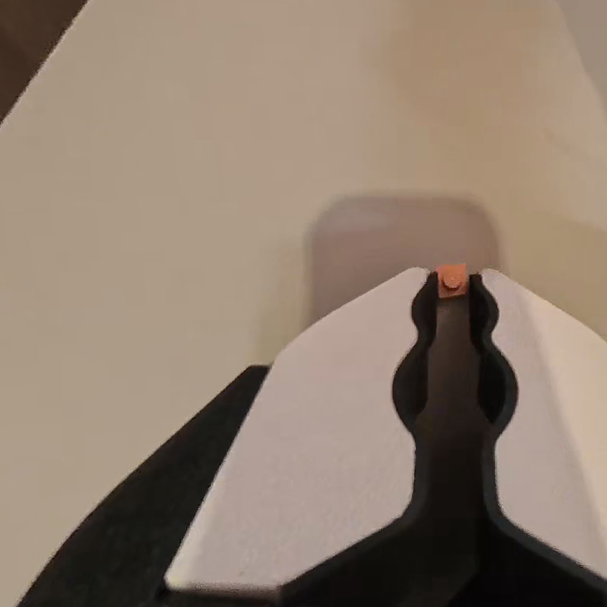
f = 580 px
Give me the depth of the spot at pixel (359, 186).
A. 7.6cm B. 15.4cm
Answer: B
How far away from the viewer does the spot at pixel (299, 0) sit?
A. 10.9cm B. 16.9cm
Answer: B
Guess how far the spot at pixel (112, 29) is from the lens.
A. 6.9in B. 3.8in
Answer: A
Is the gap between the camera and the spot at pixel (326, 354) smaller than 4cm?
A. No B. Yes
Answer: A
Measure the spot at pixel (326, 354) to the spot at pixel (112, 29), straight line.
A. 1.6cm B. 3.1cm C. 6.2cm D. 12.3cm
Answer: D
